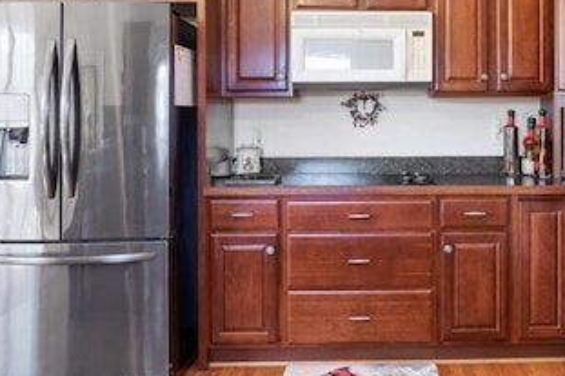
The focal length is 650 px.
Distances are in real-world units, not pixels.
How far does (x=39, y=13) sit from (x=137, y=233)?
3.43 feet

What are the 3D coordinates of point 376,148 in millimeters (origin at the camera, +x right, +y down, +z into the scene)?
(558, -235, 3785)

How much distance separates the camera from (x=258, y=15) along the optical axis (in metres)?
3.45

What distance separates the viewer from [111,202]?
3034mm

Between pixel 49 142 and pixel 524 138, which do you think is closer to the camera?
pixel 49 142

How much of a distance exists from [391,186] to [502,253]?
0.64 meters

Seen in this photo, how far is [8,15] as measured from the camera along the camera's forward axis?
119 inches

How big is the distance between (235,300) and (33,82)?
135 cm

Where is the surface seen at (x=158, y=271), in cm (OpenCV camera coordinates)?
(-53, 36, 306)

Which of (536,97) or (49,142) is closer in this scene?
(49,142)

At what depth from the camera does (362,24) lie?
3.31 meters

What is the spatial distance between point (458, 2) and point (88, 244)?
216 cm

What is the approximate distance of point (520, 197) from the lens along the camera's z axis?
3059 millimetres

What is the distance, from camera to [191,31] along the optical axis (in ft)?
11.1

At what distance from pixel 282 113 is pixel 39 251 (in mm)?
1468

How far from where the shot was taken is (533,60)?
327cm

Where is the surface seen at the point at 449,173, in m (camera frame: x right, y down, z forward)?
(0.98, -0.08, 3.70)

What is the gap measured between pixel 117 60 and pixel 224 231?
0.94 meters

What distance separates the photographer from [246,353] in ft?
11.1

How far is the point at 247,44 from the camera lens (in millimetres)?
3469
